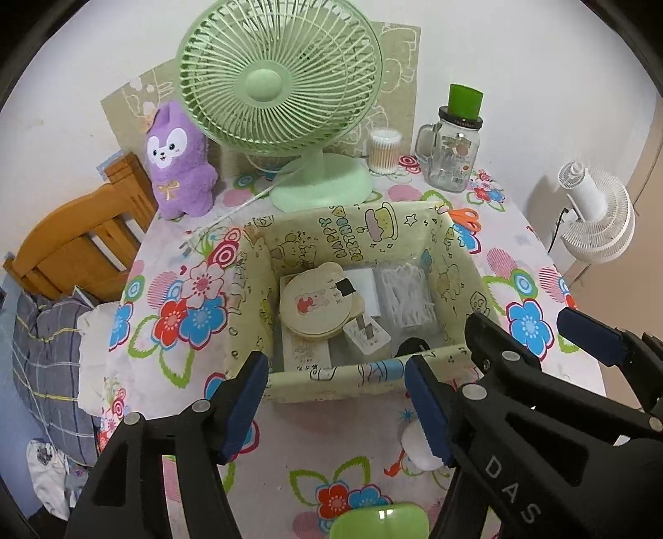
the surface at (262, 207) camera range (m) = 0.389
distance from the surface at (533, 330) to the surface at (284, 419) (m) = 0.307
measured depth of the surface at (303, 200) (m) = 0.368
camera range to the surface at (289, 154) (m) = 0.277
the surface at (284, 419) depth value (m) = 0.220
